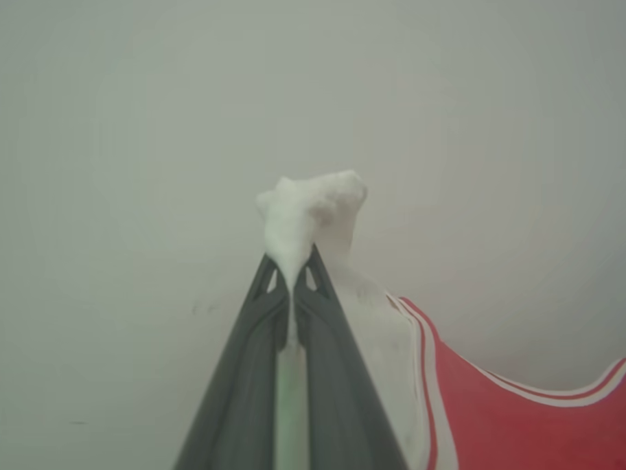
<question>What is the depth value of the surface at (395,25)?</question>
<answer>27.7cm</answer>
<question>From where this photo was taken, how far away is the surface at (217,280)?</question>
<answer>26.2cm</answer>
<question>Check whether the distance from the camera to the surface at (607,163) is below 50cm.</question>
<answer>Yes</answer>
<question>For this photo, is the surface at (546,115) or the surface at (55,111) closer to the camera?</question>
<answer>The surface at (55,111)</answer>
